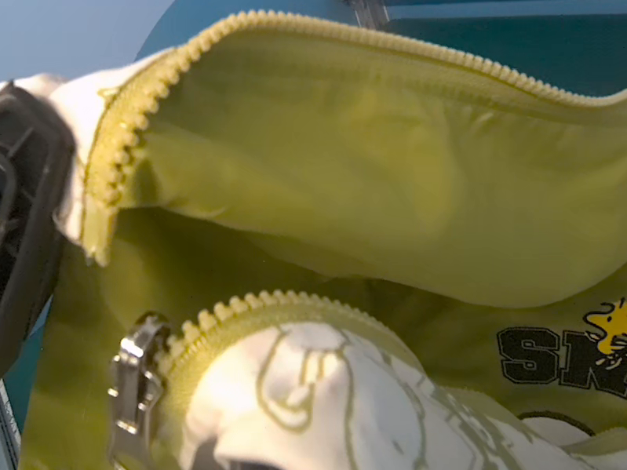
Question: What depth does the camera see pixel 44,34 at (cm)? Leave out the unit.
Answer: 54.4

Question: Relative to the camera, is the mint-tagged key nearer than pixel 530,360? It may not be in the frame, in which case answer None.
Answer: None

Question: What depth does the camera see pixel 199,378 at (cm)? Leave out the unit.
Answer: 9.4

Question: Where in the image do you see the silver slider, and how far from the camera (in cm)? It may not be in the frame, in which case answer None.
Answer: 136,398, 9.9cm

